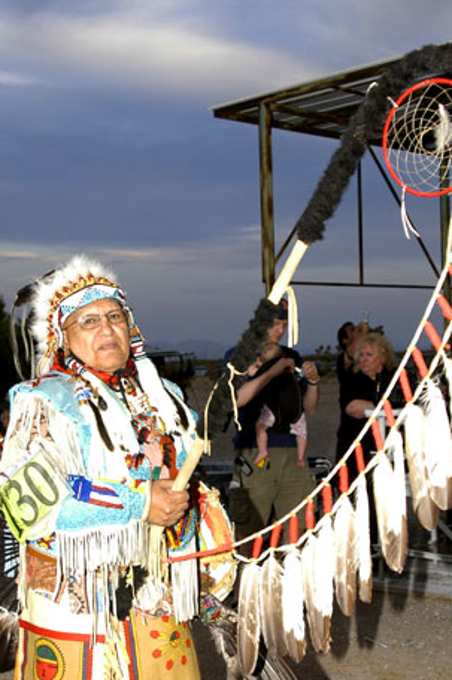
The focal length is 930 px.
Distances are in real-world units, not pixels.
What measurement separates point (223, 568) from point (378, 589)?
13.0 feet

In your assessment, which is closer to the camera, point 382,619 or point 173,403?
point 173,403

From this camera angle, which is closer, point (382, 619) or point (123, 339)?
point (123, 339)

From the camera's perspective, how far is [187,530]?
2865 mm

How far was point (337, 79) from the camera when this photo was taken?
754cm

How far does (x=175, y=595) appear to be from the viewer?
2771mm

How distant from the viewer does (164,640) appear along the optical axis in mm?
2759

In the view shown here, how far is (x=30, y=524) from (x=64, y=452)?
0.71 ft

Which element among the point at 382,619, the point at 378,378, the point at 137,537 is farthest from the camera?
the point at 378,378

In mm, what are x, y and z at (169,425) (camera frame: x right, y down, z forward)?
(-173, 262, 2831)

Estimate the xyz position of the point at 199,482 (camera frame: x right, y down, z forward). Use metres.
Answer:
(-0.09, 0.46, 2.99)

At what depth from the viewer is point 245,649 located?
9.08 ft

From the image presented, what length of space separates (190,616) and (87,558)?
0.46 metres

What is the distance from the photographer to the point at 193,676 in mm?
2830

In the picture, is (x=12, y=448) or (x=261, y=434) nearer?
(x=12, y=448)

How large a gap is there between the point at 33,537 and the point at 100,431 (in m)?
0.35

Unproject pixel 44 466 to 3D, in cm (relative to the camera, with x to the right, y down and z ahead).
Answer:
(-49, 34, 248)

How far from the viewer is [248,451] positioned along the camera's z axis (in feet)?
21.0

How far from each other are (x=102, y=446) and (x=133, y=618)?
1.79 feet

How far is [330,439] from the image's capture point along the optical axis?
15.7 meters

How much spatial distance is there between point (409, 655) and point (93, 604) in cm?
311

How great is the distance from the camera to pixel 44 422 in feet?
8.52

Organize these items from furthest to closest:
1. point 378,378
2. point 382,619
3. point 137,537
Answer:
point 378,378 → point 382,619 → point 137,537
